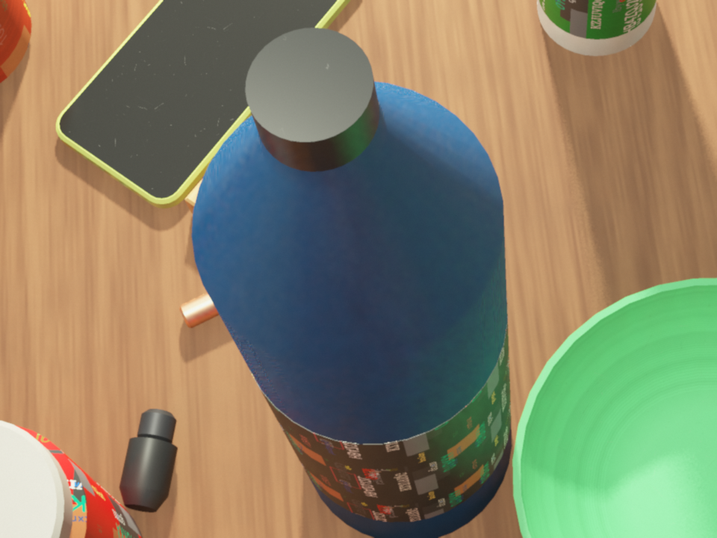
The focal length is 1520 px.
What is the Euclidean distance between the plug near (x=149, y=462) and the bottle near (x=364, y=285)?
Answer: 10.4 inches
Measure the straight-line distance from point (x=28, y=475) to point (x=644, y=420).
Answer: 10.0 inches
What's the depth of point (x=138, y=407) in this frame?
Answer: 25.8 inches
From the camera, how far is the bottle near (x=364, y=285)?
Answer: 15.3 inches
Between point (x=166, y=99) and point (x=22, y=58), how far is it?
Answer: 3.2 inches
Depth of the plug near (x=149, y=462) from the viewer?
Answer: 24.6 inches
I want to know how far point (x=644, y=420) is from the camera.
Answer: 24.7 inches
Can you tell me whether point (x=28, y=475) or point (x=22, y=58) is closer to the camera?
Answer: point (x=28, y=475)
